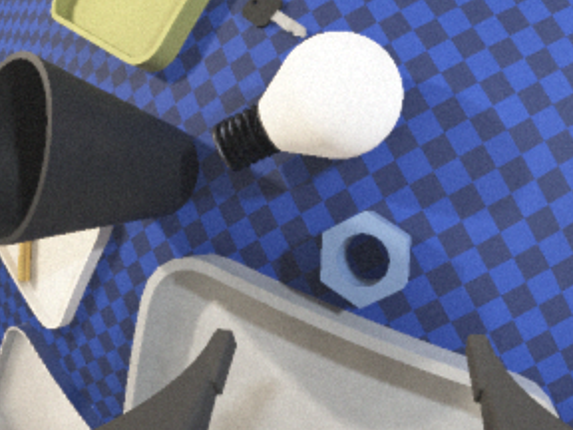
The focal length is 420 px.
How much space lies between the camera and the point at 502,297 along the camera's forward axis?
0.178 meters

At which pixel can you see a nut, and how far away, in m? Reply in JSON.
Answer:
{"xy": [343, 271], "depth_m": 0.193}

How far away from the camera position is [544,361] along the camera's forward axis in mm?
170

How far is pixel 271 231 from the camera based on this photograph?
0.222 m

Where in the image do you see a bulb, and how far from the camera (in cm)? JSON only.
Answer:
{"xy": [319, 104], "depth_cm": 15.5}

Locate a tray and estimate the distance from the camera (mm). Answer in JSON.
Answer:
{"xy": [309, 381], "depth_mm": 213}

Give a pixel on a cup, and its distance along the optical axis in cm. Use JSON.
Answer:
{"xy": [82, 156], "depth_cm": 14.6}

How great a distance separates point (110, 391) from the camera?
27.4cm

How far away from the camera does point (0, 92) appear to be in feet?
0.522

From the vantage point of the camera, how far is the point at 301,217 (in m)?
0.216

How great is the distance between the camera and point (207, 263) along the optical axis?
8.33 inches
